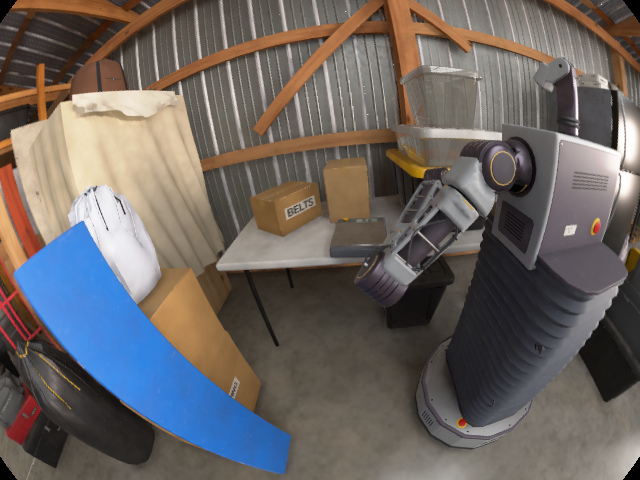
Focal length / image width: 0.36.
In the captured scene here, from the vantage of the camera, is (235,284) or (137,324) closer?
(137,324)

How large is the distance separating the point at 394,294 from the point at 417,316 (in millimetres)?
999

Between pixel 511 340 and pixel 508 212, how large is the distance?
0.327m

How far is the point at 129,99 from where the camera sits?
76.7 centimetres

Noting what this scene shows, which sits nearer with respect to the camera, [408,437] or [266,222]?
[408,437]

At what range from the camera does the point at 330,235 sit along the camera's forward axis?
114.3 cm

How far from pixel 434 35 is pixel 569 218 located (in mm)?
1653

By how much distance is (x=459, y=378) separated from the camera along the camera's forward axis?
0.704 metres

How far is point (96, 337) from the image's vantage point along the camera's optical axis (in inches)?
11.80

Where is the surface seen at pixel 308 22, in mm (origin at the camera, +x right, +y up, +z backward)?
(-83, 1566, -1157)

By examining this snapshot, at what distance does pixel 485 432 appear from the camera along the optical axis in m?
0.506

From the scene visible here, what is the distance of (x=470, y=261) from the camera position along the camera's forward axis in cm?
182.7

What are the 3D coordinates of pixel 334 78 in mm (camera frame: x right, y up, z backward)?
(103, 1144, -1375)

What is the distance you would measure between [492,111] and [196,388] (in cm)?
243.0

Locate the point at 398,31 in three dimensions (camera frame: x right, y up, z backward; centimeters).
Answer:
(50.2, 133.3, -100.4)

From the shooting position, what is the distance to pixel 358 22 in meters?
1.064

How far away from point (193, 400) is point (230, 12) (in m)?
2.337

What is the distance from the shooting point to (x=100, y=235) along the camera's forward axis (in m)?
0.450

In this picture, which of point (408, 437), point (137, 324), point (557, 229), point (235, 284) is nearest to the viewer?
point (557, 229)

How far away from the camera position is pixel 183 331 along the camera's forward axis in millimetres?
636

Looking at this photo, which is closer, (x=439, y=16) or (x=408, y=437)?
(x=408, y=437)

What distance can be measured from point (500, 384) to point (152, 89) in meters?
2.164

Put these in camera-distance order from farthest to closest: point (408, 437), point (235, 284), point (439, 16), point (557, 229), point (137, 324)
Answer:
point (235, 284) → point (439, 16) → point (408, 437) → point (137, 324) → point (557, 229)
